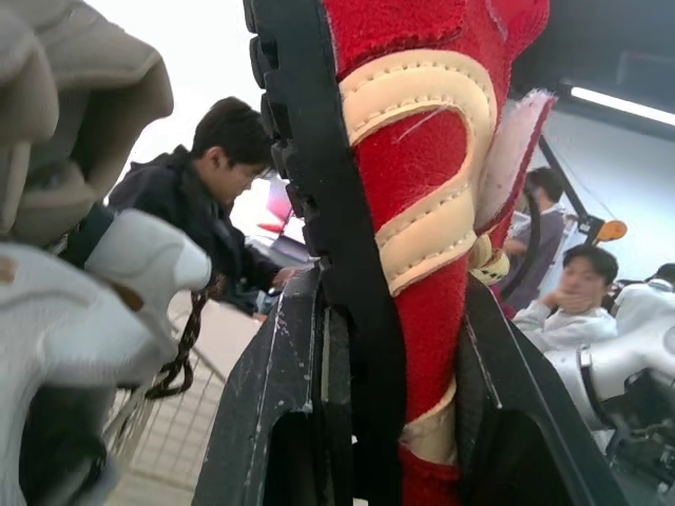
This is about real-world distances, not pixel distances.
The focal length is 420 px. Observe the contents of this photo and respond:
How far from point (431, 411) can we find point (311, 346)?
0.022 metres

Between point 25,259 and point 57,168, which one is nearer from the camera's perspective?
point 25,259

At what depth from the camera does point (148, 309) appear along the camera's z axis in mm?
218

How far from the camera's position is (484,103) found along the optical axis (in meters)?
0.066

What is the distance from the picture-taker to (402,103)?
6.3cm

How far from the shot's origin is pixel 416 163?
2.52 inches

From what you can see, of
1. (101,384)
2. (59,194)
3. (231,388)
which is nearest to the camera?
(231,388)

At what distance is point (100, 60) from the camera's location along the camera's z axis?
19.1cm

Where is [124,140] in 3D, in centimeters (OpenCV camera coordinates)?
(-11.8, -5.9, 22.6)

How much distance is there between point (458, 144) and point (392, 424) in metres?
0.047

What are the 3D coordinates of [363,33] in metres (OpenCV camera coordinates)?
(0.003, -0.033, 0.063)

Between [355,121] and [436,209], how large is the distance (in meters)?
0.018

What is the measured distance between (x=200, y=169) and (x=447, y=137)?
0.950 m

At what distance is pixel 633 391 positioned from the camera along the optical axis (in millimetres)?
288

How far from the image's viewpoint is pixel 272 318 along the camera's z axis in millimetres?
71

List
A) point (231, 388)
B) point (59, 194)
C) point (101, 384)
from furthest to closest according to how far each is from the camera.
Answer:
point (59, 194), point (101, 384), point (231, 388)

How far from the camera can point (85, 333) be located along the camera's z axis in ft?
0.385

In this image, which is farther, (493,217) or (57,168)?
(57,168)

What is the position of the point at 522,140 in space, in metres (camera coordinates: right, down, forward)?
(0.031, -0.018, 0.070)

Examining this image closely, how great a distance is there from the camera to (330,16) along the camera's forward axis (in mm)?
64

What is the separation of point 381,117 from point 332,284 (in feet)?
0.089

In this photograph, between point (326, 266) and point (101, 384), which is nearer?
point (326, 266)

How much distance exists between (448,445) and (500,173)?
0.046 meters
